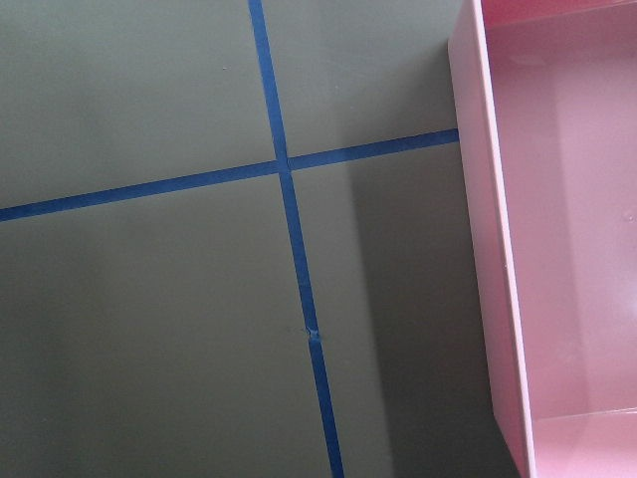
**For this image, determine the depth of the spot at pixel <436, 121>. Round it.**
Approximately 34 cm.

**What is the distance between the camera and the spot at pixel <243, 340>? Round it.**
Approximately 37 cm.

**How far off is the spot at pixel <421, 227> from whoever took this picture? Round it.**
Approximately 35 cm.

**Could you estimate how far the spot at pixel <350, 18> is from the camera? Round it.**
Approximately 34 cm.

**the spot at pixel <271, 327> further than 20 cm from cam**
Yes.

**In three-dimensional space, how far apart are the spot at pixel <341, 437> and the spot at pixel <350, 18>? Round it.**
Approximately 33 cm.

